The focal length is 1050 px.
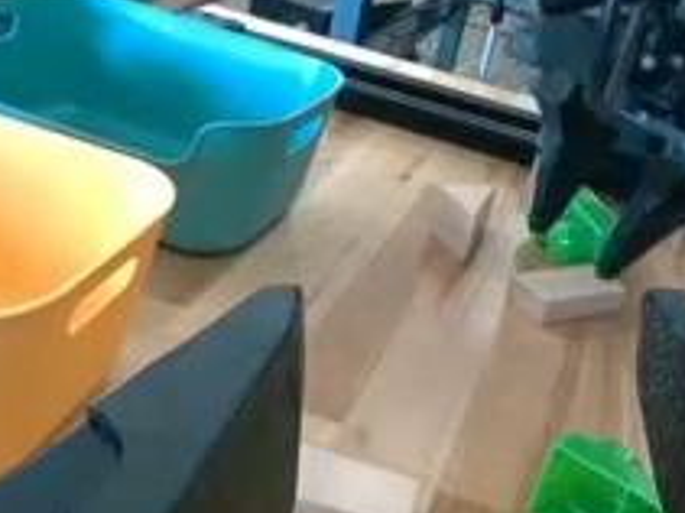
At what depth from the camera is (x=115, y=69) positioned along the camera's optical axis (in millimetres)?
654

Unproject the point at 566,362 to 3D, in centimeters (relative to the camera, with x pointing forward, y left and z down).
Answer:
(51.6, -11.0, 5.1)

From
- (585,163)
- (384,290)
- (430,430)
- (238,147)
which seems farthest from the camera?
(585,163)

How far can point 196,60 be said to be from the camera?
633mm

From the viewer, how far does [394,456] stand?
42.2 centimetres

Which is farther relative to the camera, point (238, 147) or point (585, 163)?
point (585, 163)

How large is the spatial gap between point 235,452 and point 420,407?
385 mm

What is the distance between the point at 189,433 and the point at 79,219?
1.234 feet

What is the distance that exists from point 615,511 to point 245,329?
320 millimetres

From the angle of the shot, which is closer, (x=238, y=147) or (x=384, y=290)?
(x=238, y=147)

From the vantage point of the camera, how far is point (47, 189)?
17.25 inches

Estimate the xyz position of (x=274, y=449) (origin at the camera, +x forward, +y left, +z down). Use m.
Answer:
(0.090, 0.006, 0.016)

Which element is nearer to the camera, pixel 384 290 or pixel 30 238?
pixel 30 238

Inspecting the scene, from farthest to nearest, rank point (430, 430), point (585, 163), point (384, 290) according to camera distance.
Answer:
1. point (585, 163)
2. point (384, 290)
3. point (430, 430)

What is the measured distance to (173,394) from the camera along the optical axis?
0.081 metres

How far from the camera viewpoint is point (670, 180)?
565 mm

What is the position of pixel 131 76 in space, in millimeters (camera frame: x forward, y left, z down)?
(651, 130, -112)

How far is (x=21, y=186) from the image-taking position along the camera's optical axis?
441 mm

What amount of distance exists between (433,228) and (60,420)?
0.288m

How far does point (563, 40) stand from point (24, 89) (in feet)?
1.041

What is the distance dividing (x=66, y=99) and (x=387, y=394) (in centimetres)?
31.6

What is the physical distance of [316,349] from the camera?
1.577 feet

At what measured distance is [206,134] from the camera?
492 millimetres
